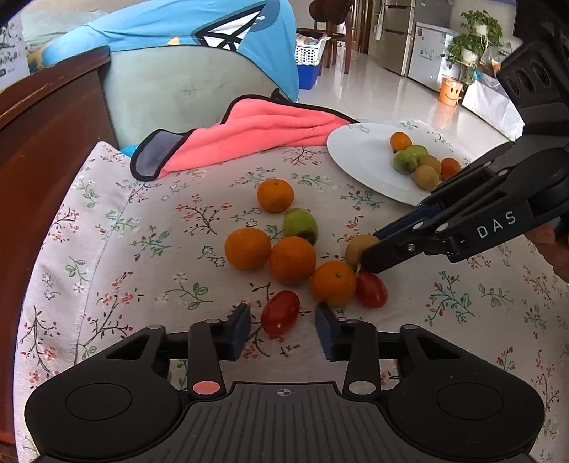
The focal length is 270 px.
Estimate the real-world distance between the point at column 376, row 287 and the point at column 243, row 173. No need to be exact.
=> ~8 inches.
Camera-to-point at column 393, row 88 range? No need to be exact.
=> ~73 inches.
What's the z-distance of the point at column 321, row 280 from the camera? No need to be exact.
=> ~6 inches.
whats closer to the camera the point at column 329, row 57 or the point at column 362, row 159
=> The point at column 362, row 159.
Calculate the distance from the point at column 329, row 57 to the point at column 393, row 88. No need to be exact.
=> ~34 inches.
The point at column 376, row 287 further away than the point at column 243, row 173?
=> No.
In this picture, how far from the camera is the point at column 470, row 346? No need to be exact.
=> ~6 inches.
Checking: how far is the point at column 470, row 346 from the point at column 362, row 159? No need to be exact.
=> ~9 inches.
